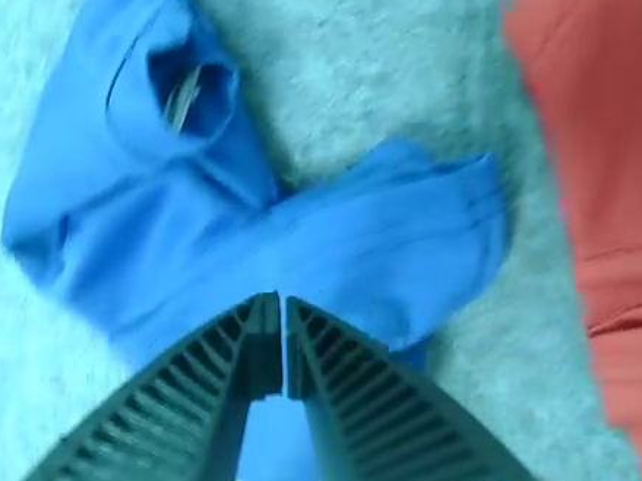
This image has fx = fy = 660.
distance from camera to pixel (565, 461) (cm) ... 22.9
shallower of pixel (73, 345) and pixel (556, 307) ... pixel (556, 307)
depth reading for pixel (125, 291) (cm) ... 23.1
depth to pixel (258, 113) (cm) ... 24.3
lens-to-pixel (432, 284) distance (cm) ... 20.0
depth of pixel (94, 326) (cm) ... 23.7
